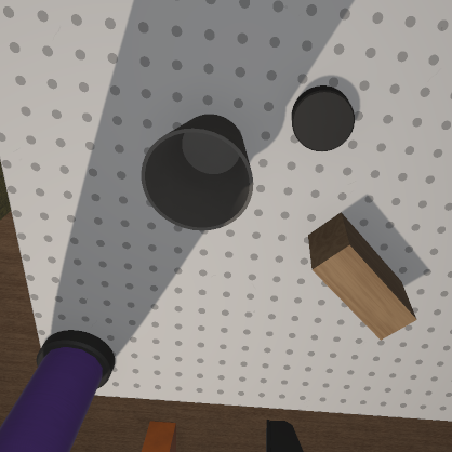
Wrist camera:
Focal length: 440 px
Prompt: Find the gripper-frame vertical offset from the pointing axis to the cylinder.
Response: Jog 0.043 m up.

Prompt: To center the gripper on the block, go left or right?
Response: Pretty sure it's right.

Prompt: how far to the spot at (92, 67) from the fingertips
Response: Distance is 0.348 m.

